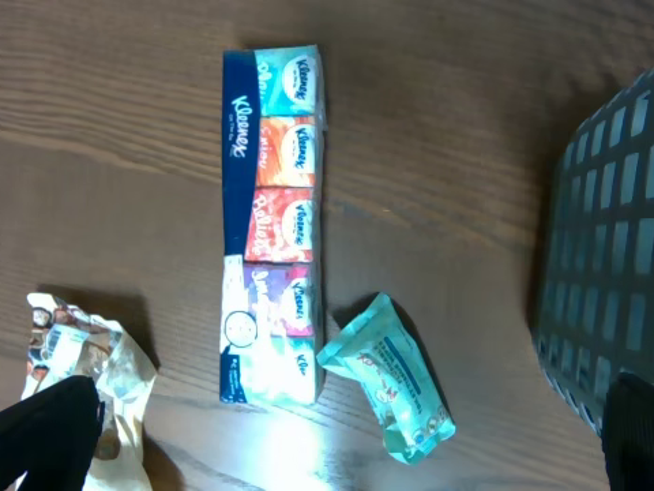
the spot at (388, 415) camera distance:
0.351 meters
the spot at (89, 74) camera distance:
0.393 meters
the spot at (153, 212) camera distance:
0.389 meters
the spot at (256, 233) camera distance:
0.325 meters
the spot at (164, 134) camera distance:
0.390 meters
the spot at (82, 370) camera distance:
0.350 meters
